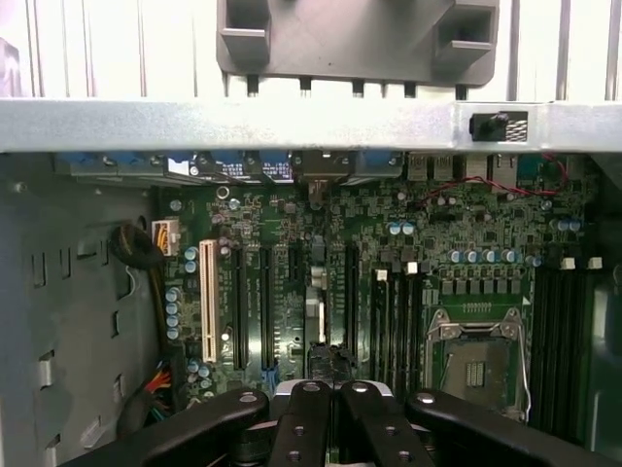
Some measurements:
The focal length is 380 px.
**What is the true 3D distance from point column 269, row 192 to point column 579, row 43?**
26.8 cm

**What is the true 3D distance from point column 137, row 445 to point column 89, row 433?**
14.6 cm

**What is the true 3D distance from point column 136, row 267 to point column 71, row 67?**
17.9 cm

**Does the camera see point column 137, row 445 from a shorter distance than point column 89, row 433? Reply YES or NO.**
YES

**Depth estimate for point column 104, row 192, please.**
20.6 cm

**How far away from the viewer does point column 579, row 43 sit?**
29.5 cm

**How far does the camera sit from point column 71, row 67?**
28.5 cm

